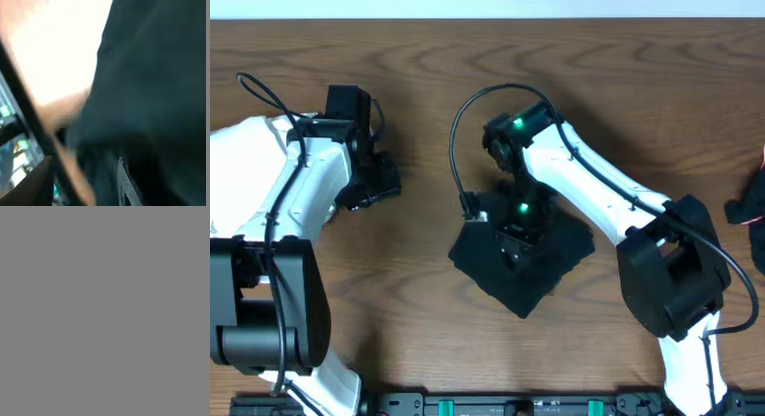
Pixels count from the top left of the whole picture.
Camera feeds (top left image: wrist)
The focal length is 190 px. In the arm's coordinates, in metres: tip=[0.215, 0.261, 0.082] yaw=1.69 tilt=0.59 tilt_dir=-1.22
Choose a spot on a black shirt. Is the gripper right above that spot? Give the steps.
Black shirt: pixel (191, 86)
Where the gripper would land: (146, 94)
Offset right in the picture ≈ 0.033 m
Offset up in the picture ≈ 0.029 m
Picture right, in the arm's axes = (cos(yaw), sin(yaw)) = (cos(1.69), sin(1.69)) = (-0.119, 0.993)
Picture up, in the arm's axes = (-sin(yaw), cos(yaw)) = (-0.993, -0.119)
Move = offset right × picture right + offset up × picture up = 0.033 × (-0.119, 0.993) + 0.029 × (-0.993, -0.119) = (-0.033, 0.029) m
Goal = tip + move = (0.215, 0.261) + (-0.033, 0.029) = (0.182, 0.290) m
Length of the move = √((-0.033)² + 0.029²) = 0.044 m
Lined up (within 0.02 m)? 0.044 ≥ 0.02, so no
